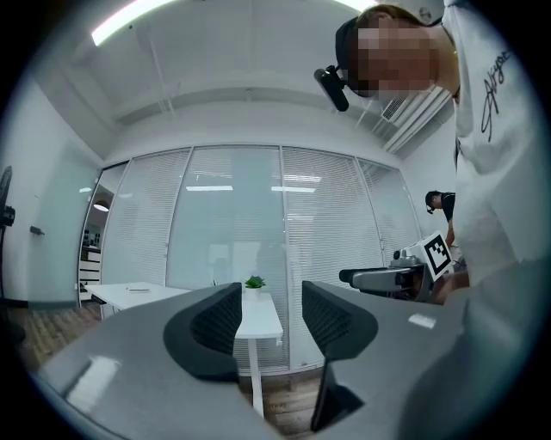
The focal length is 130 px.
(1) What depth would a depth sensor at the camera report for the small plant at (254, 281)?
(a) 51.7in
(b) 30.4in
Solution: b
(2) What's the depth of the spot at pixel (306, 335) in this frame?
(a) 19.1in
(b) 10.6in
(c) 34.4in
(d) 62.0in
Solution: c
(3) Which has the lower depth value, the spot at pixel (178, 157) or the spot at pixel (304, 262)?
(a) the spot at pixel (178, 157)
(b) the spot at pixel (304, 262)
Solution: b
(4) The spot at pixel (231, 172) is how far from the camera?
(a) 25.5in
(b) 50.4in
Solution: b
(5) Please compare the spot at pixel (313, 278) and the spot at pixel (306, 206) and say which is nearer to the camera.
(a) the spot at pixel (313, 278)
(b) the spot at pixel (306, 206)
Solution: a
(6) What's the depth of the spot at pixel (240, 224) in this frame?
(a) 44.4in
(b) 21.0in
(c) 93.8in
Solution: a
